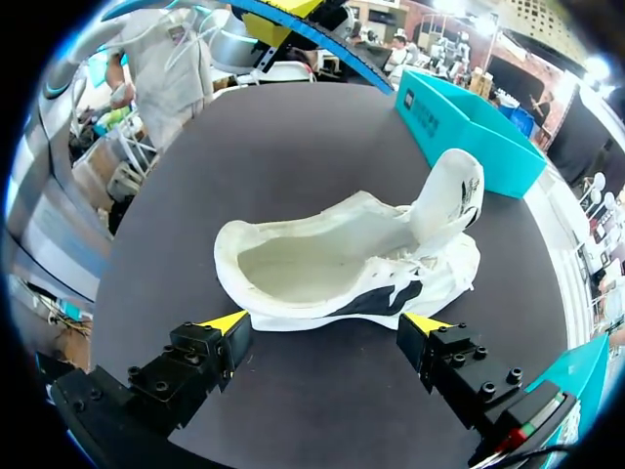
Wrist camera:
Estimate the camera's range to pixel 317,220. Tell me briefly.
Somewhere near 17.1cm.
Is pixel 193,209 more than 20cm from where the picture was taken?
Yes
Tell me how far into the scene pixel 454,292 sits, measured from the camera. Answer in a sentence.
Its depth is about 18.6cm.
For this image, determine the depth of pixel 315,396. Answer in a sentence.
It's roughly 16.8cm from the lens.
